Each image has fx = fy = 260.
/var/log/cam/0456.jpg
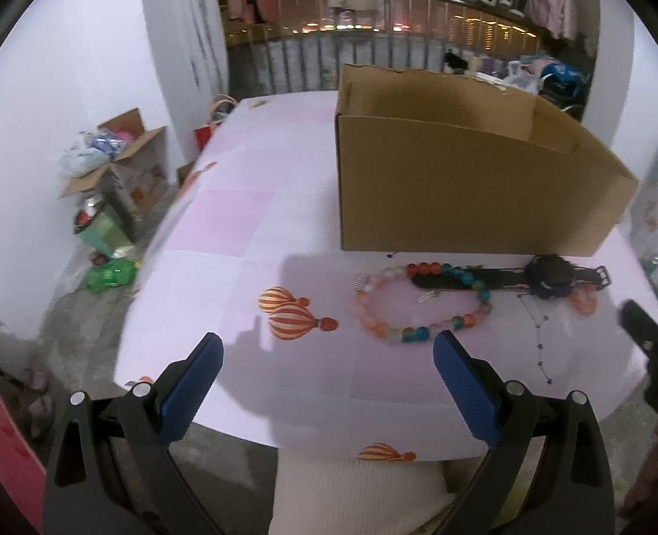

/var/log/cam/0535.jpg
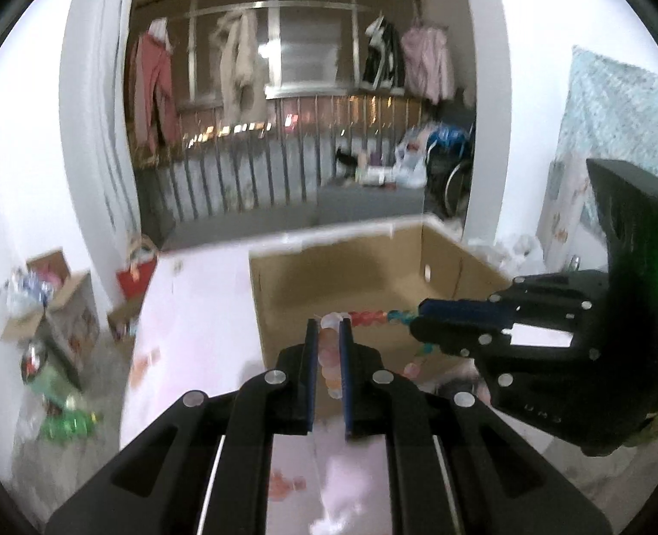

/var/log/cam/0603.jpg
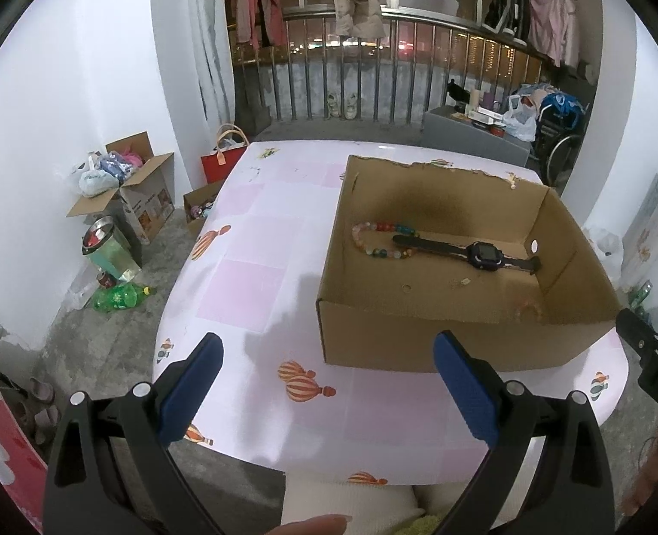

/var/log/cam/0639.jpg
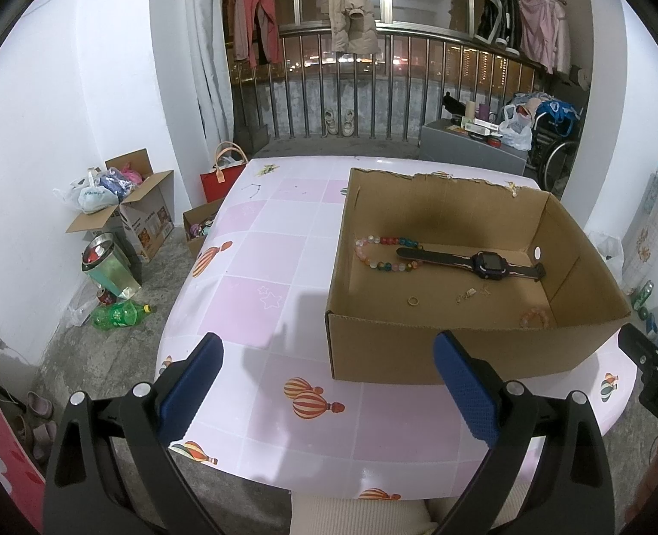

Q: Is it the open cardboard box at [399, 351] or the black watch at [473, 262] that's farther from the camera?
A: The black watch.
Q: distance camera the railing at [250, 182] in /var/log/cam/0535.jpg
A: 221.5 cm.
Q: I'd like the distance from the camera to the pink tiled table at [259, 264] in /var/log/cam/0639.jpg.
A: 35.9 cm.
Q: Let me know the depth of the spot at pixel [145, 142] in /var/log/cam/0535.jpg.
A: 122.4 cm.
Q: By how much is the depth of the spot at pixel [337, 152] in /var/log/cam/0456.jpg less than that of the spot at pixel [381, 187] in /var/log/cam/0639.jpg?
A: 17.2 cm.
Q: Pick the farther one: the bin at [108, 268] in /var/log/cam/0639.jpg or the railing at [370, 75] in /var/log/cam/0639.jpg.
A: The railing.
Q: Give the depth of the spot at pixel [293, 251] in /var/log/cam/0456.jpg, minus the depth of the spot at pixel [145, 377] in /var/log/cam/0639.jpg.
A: -47.2 cm.
